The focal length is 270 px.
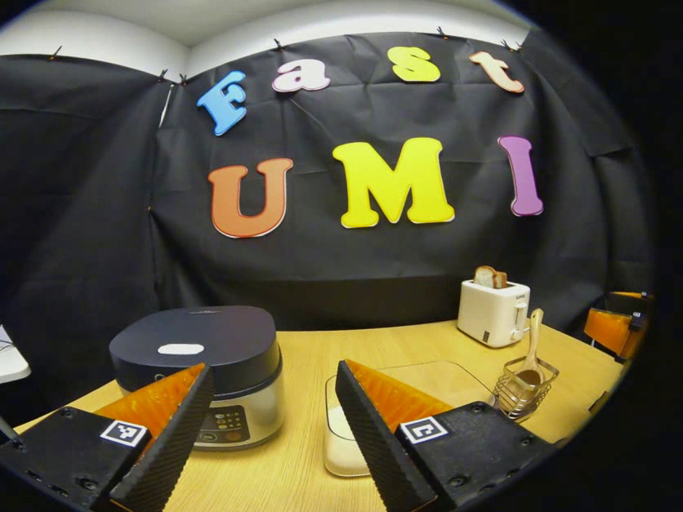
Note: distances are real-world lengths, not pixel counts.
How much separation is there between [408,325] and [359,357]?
26.4 cm

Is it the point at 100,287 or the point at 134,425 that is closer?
the point at 134,425

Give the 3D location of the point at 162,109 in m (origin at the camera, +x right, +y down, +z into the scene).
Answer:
(-0.753, -0.782, 0.786)

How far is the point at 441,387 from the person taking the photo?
0.38m

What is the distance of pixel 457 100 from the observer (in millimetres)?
645

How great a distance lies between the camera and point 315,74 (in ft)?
2.40

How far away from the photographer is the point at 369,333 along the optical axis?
0.71 meters

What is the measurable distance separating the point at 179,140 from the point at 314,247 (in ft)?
2.45

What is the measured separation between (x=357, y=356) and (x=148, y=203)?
0.93 metres

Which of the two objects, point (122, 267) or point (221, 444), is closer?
point (221, 444)

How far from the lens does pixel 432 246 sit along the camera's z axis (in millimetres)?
700

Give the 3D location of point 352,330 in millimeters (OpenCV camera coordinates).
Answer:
(40, 247, 739)

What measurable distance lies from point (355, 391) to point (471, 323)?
621 millimetres

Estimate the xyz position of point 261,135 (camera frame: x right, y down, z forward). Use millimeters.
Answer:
(-257, -484, 782)

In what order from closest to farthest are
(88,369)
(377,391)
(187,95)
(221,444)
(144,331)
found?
(377,391), (221,444), (144,331), (88,369), (187,95)

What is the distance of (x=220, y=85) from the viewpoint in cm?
77.9

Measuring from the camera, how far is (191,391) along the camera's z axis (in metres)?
0.09

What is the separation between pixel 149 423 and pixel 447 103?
974 mm

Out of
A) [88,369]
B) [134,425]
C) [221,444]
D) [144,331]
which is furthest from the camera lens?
[88,369]

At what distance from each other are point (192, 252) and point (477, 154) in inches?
38.82

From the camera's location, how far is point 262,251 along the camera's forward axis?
76.8 centimetres

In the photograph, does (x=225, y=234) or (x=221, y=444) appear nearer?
(x=221, y=444)

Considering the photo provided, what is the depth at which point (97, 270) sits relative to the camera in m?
0.57
